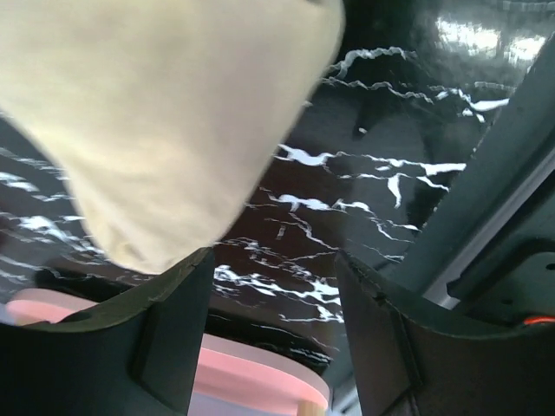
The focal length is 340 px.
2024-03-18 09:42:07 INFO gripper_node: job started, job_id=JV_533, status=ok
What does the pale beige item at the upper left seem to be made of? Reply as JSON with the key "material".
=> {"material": "fabric"}
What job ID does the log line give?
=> The job ID in the log line is JV_533.
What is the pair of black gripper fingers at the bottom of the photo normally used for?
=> They are normally used for grasping and holding objects.
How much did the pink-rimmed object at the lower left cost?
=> The photo can't show what it cost, so I can't tell.
Report the depth value at the tan cloth at (164, 129). Measure in centimeters.
=> ~17.8cm.
which way to nudge the arm for the tan cloth at (164, 129), left or right
=> Left.
